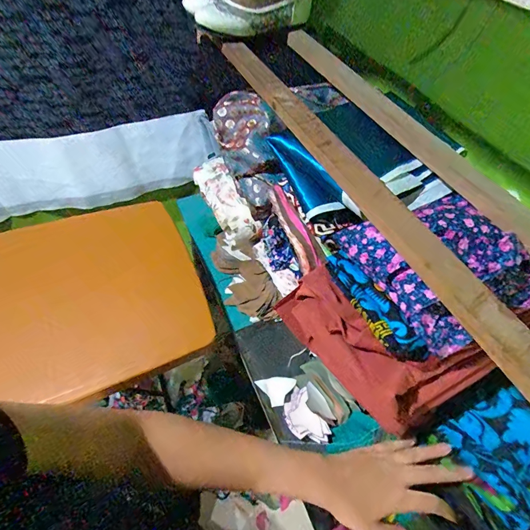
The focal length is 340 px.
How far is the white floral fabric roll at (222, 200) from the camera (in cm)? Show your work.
Opposite edges: (204, 162), (249, 240)
Real span ≈ 17.9 cm
Span in the image = sqrt((249 - 204)^2 + (240 - 162)^2) = 90 px
Distance from the camera = focal length * real span / span in the image = 340 * 17.9 / 90 = 67.6 cm
